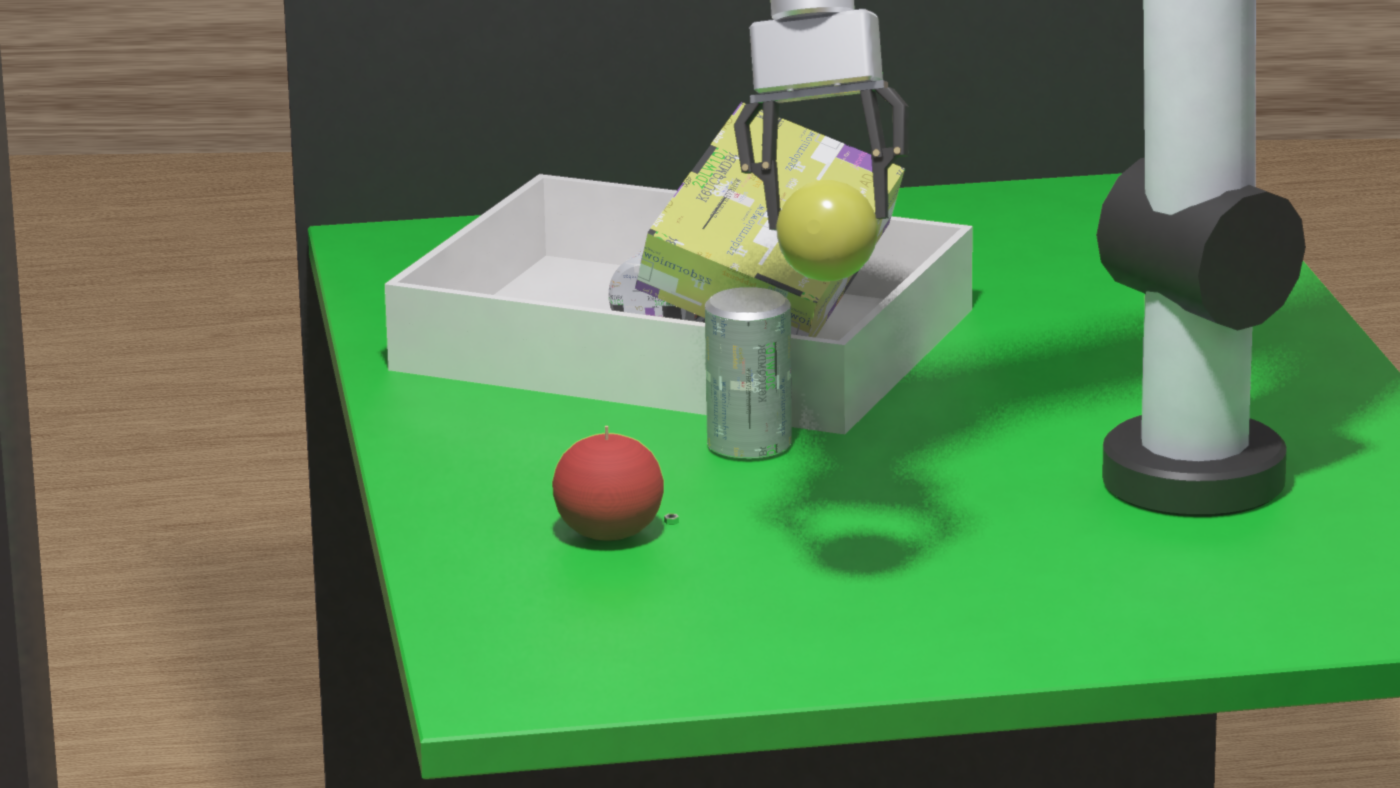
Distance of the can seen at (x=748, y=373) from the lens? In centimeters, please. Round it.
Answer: Roughly 328 centimetres.
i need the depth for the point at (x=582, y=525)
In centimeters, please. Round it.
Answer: Roughly 314 centimetres.
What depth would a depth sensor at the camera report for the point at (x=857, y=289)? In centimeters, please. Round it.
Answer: Roughly 364 centimetres.
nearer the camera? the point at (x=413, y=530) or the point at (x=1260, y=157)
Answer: The point at (x=413, y=530).
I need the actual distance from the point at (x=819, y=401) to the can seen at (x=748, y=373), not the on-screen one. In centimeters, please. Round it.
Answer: Roughly 10 centimetres.
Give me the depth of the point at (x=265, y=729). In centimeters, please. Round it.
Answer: Roughly 492 centimetres.
